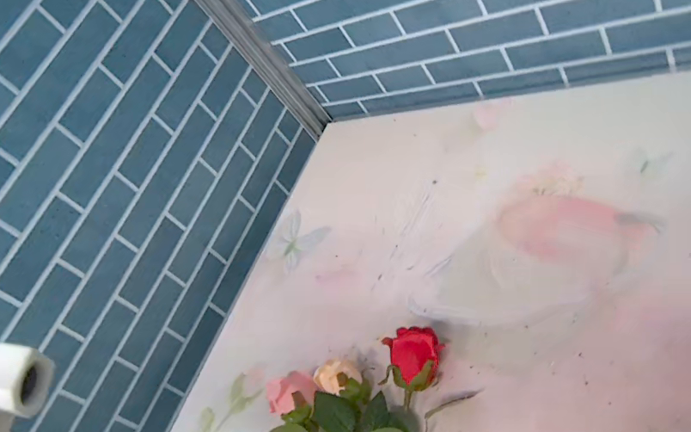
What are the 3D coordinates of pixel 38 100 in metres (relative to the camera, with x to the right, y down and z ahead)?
(-0.351, -0.119, 0.739)

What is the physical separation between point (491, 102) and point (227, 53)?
407 millimetres

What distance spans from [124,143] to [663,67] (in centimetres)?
66.9

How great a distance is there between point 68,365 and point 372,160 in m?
0.470

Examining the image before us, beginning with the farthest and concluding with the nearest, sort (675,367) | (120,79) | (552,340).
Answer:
(120,79) → (552,340) → (675,367)

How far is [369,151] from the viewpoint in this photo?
86.6cm

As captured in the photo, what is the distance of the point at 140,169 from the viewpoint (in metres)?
0.824

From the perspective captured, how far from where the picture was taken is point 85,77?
0.778 m

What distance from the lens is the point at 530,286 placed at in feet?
1.837

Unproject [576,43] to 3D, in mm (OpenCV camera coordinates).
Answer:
(273, -184, 679)

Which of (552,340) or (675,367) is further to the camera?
(552,340)

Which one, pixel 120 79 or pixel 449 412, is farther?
pixel 120 79

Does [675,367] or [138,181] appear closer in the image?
[675,367]

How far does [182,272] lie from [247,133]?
0.747 feet

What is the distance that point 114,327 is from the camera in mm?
789

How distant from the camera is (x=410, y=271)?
0.676 metres

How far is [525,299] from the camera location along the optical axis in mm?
554

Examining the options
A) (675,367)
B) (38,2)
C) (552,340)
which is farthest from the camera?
(38,2)

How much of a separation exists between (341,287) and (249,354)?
0.493ft

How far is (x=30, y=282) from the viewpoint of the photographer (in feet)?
2.369

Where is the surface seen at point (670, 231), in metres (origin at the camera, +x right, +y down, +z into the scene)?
(0.298, 0.014, 0.502)

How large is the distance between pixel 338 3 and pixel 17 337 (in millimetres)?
553

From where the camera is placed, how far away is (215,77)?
90.9 centimetres
